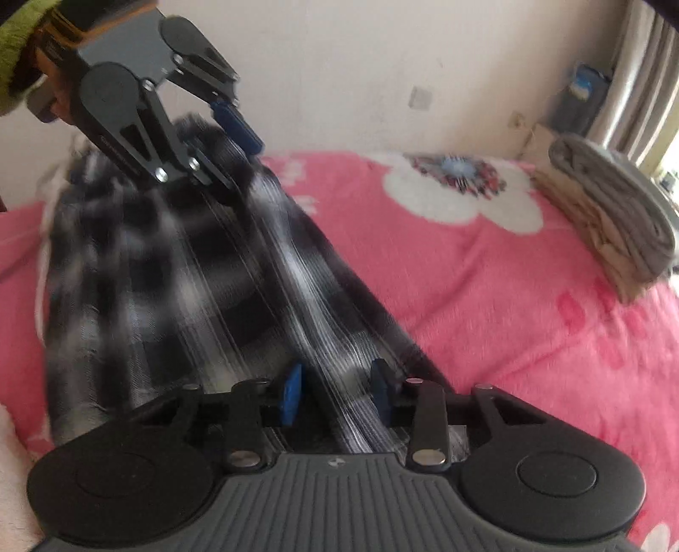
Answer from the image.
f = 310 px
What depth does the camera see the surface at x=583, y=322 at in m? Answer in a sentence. The z-distance from the camera to the surface at x=583, y=322 is 0.228 meters.
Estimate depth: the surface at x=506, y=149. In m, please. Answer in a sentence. From the lens, the surface at x=506, y=149 is about 1.222 meters away.
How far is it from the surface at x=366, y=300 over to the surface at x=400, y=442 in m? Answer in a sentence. From the surface at x=366, y=300 to the surface at x=400, y=442 it is 0.085 meters.
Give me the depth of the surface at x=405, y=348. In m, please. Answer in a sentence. The camera sees the surface at x=405, y=348 at a depth of 0.167 meters.
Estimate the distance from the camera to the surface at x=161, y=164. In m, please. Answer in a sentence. Relative to the camera, the surface at x=161, y=164 sits at a depth of 0.151 meters.
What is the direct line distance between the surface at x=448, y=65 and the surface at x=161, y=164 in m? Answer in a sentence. The real-world distance between the surface at x=448, y=65 and the surface at x=161, y=164 is approximately 1.121 meters.
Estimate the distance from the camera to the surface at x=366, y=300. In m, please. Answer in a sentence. The surface at x=366, y=300 has a depth from the camera of 0.186 meters.
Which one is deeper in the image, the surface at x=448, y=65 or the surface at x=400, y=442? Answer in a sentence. Between the surface at x=400, y=442 and the surface at x=448, y=65, the greater distance from the camera belongs to the surface at x=448, y=65.
